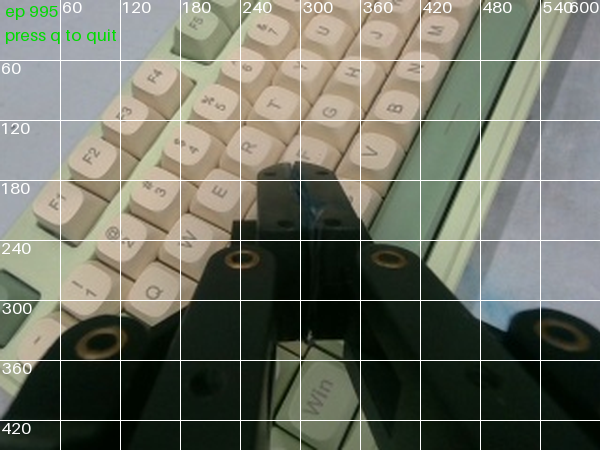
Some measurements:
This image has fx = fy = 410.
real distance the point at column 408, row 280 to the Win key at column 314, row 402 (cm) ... 5.0
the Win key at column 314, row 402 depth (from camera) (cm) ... 10.5
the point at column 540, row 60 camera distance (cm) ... 15.1
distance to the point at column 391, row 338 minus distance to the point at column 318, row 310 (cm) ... -2.3
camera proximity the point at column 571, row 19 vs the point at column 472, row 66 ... point at column 472, row 66
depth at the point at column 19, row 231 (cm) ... 13.4
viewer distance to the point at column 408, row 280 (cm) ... 7.4
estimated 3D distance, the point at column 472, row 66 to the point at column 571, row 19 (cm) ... 7.6
